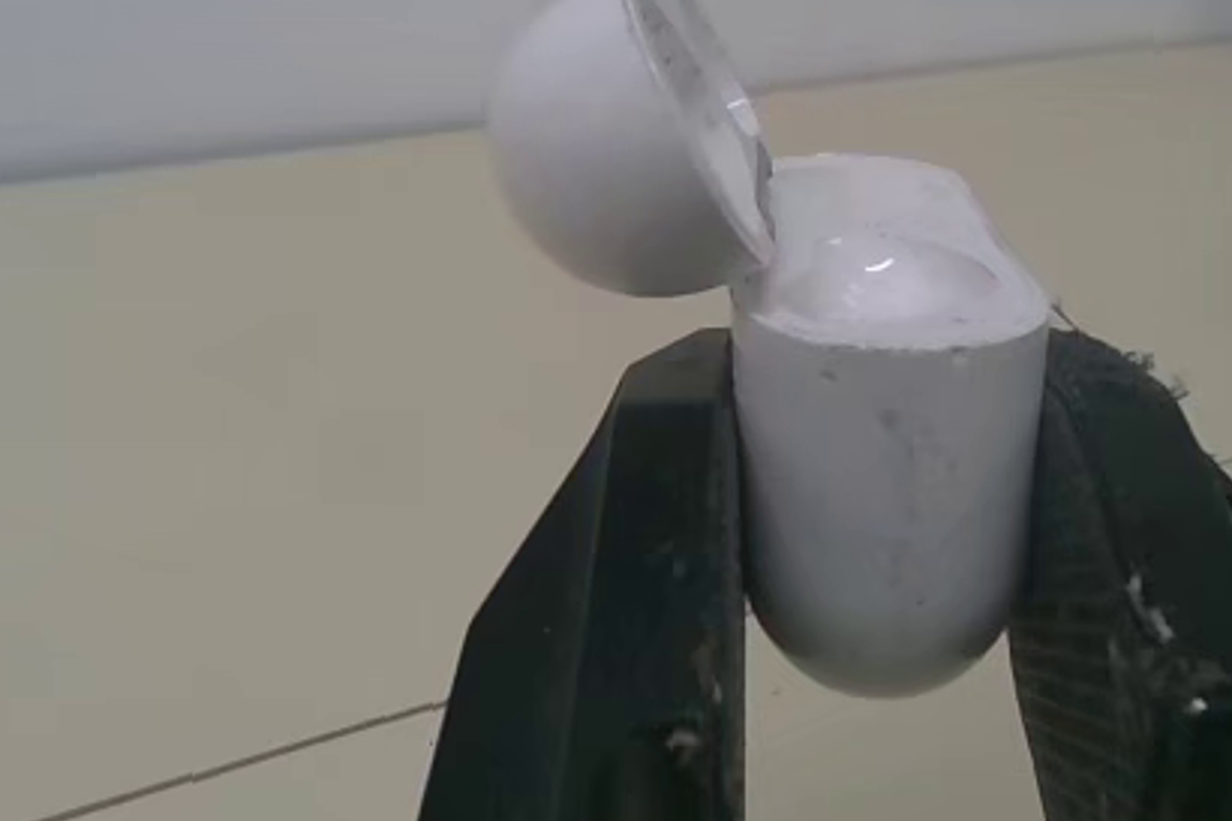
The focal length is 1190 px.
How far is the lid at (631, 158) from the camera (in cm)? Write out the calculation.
Real span ≈ 2.0 cm
Opposite edges: (556, 8), (697, 290)
Span in pixels = √((697 − 556)² + (290 − 8)²) = 315 px
Distance = focal length × real span / span in pixels = 1190 × 2.0 / 315 = 7.6 cm
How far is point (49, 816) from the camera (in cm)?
23.4
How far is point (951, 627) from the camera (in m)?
0.077
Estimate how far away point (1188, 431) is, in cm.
7.4
